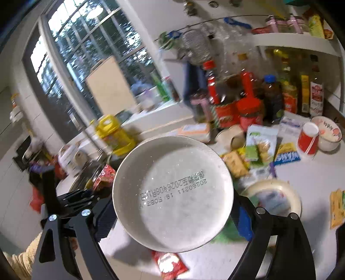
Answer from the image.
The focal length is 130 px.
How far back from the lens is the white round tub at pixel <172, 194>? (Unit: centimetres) About 8.6 centimetres
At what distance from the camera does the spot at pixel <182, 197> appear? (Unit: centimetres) About 8.4 centimetres
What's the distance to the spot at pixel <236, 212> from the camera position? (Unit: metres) About 0.082 metres
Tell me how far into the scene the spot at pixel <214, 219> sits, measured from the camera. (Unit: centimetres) About 7.3 centimetres
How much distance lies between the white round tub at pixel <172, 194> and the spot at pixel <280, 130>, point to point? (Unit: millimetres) About 450 millimetres
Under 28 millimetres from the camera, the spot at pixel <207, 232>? No
